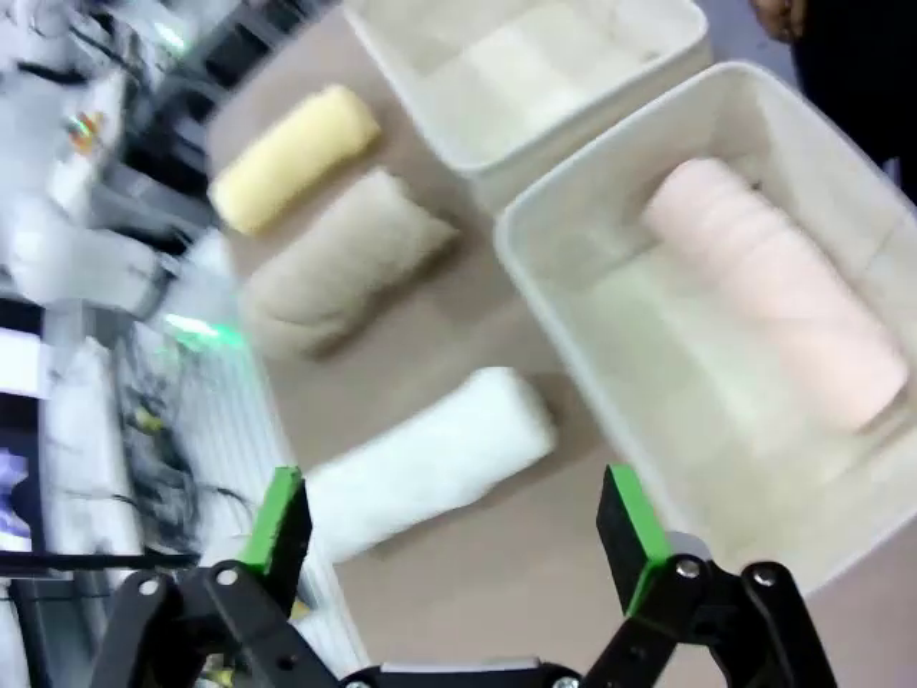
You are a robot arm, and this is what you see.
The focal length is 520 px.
Edge to edge, how wide is the beige towel at (x=307, y=297)? Give it in inches.
About 3.6in, judging by the image.
Need depth of the beige towel at (x=307, y=297) from the camera. Give it in inches.
Looks like 18.0in.
